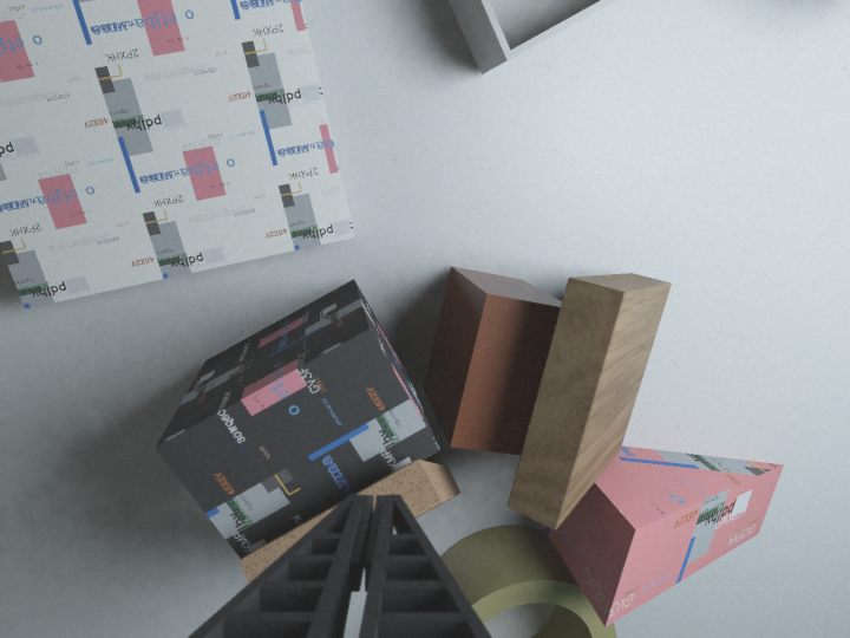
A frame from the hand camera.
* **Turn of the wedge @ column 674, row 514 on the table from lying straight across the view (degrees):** 12
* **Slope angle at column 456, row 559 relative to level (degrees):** 90
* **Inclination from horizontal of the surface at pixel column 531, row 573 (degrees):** 90
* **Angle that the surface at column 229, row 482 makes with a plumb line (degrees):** 90
